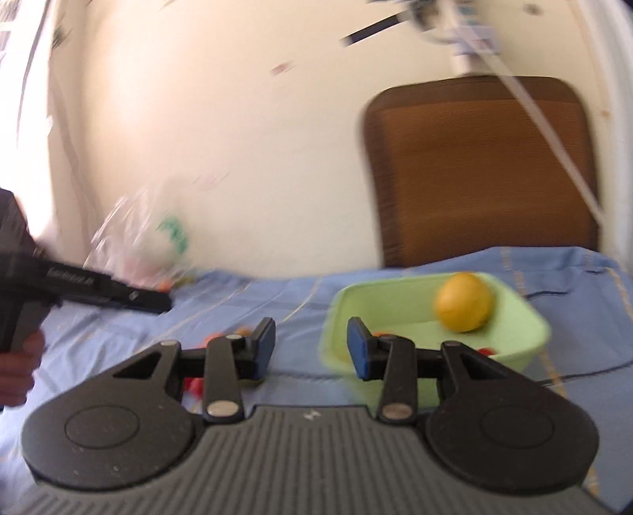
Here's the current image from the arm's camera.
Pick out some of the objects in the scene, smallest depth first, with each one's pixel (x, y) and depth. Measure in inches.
yellow round fruit: [464, 303]; 9.7 in
light green plastic basket: [403, 307]; 12.5 in
brown mesh chair: [458, 166]; 14.2 in
clear plastic bag: [143, 241]; 22.3 in

